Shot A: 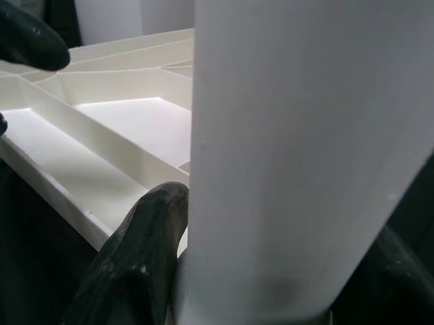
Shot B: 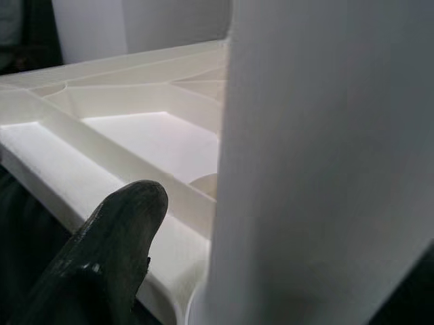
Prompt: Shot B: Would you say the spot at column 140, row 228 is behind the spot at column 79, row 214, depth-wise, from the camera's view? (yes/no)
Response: No

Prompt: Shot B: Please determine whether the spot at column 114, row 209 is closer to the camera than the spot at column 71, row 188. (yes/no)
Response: Yes

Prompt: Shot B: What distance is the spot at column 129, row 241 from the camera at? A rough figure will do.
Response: 7 cm

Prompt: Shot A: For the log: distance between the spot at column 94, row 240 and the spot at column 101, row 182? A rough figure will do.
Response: 7 cm

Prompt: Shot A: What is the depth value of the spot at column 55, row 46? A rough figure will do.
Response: 11 cm

